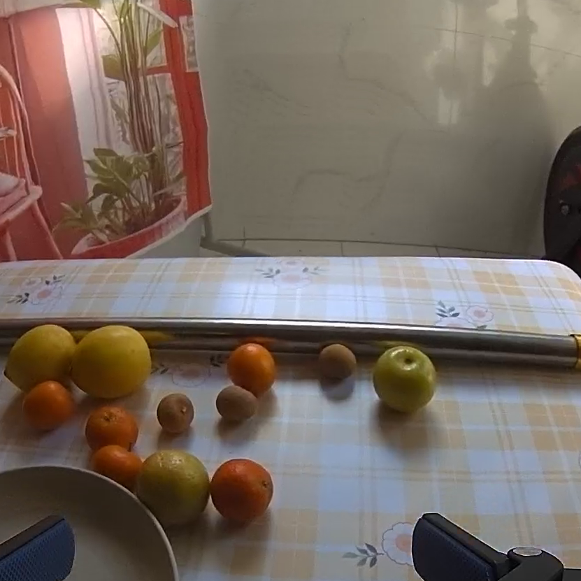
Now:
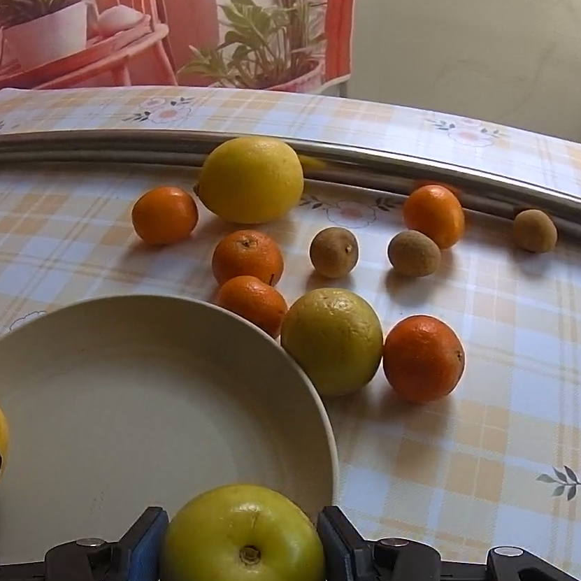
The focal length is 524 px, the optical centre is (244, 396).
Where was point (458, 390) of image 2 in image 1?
[274, 505]
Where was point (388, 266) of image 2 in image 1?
[218, 416]
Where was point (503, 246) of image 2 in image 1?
[313, 378]
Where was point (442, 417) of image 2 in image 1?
[265, 525]
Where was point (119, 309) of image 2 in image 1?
[23, 479]
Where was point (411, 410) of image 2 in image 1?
[241, 525]
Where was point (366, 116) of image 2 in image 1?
[204, 276]
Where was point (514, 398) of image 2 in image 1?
[321, 500]
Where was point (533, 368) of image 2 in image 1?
[337, 474]
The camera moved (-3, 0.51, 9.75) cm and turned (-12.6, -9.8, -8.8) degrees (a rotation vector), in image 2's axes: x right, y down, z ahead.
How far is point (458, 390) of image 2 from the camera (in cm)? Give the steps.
Same point in image 1: (274, 505)
Lens distortion: too large to triangulate
Depth ~ 23.6 cm
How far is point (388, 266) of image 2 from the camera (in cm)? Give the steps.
Same point in image 1: (218, 416)
Lens distortion: too large to triangulate
Depth ~ 28.7 cm
